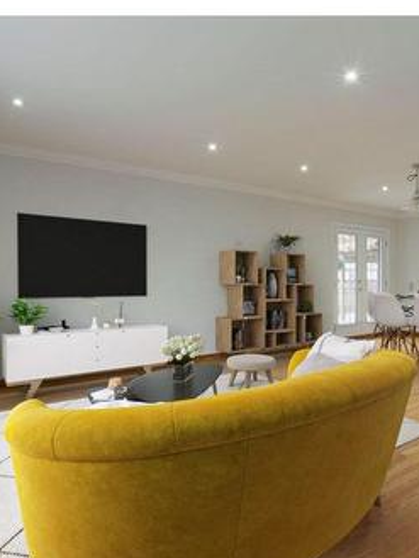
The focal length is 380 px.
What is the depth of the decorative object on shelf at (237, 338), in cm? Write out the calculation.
Edges: (237, 322), (236, 351)
True span ≈ 43.2 cm
Apparent span = √((237 − 236)² + (351 − 322)²) = 29 px
Distance = focal length × true span / apparent span = 380 × 43.2 / 29 = 566.1 cm
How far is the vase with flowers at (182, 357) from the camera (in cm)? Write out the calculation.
Edges: (182, 335), (182, 380)
True span ≈ 32.7 cm
Apparent span = 380 − 335 = 45 px
Distance = focal length × true span / apparent span = 380 × 32.7 / 45 = 276.1 cm
